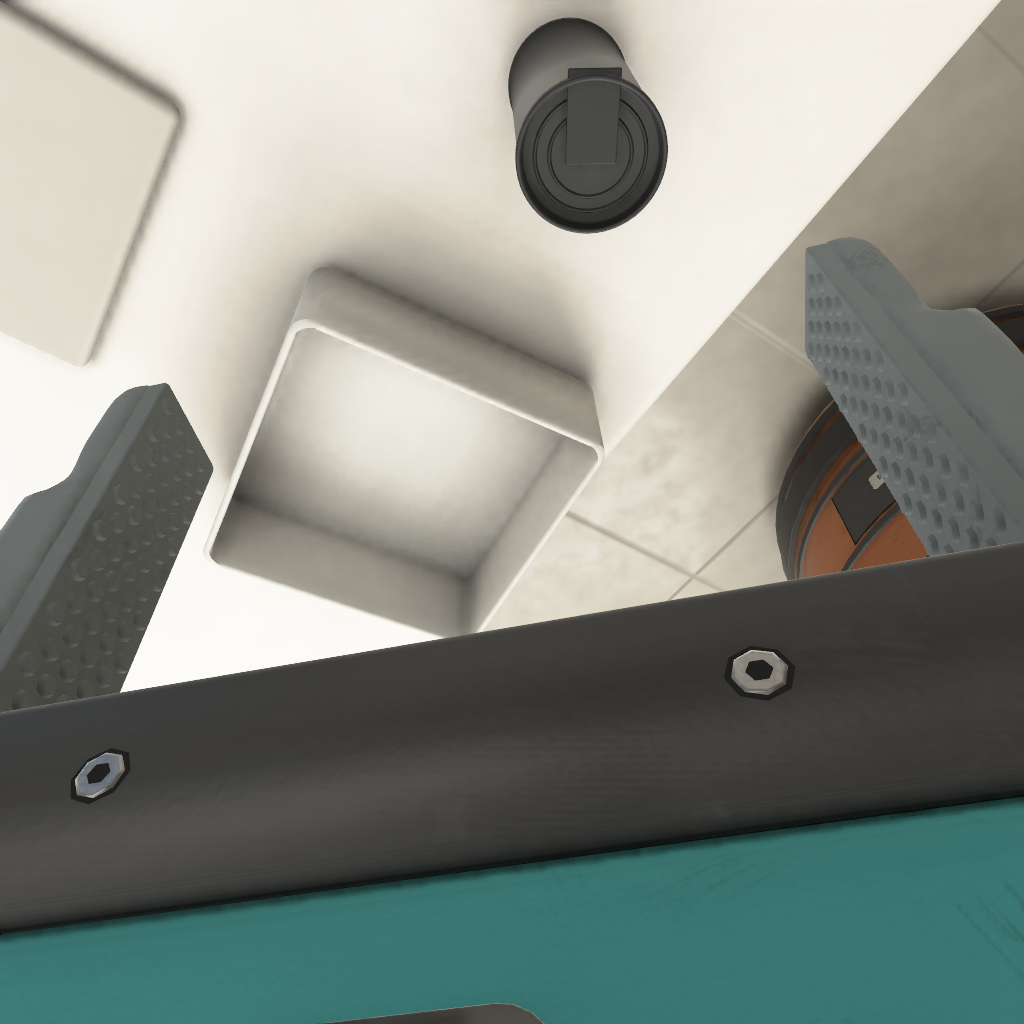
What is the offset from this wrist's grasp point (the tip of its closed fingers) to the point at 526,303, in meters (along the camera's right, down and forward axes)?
(0.011, -0.060, 0.197)

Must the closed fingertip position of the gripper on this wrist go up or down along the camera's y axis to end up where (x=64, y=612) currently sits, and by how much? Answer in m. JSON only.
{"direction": "down", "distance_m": 0.039}

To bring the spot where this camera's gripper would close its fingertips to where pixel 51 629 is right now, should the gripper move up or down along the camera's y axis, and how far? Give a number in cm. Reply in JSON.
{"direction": "down", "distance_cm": 4.1}

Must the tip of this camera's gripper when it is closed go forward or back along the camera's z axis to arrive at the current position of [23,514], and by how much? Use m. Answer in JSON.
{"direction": "back", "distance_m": 0.027}

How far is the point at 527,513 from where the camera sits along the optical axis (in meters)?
0.390

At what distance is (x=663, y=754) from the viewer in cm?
5.6

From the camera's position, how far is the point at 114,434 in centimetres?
13.7

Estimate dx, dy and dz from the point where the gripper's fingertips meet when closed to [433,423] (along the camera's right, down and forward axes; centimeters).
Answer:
(-3.1, -1.4, 22.9)

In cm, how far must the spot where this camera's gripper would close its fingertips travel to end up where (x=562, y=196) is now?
11.2

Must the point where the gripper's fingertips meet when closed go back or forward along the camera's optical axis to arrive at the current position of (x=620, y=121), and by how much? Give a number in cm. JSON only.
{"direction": "forward", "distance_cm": 7.7}

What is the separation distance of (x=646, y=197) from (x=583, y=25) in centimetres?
8.3

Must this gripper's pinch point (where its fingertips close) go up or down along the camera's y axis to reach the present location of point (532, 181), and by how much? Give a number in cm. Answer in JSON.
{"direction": "up", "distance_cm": 6.7}

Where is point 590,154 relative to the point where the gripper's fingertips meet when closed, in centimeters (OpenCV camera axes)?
(2.6, -7.2, 8.1)

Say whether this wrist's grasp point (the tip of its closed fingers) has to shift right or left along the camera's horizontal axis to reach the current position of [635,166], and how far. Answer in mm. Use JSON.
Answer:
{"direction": "right", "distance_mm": 39}

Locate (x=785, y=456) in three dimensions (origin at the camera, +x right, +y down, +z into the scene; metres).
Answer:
(0.417, -0.085, 1.290)

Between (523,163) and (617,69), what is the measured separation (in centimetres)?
3.4

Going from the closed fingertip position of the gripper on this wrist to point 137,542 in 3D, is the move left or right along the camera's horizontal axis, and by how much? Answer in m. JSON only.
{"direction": "left", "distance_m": 0.053}

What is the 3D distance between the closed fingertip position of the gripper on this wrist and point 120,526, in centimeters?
6.5

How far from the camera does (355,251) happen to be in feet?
1.089

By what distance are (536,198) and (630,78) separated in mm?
40
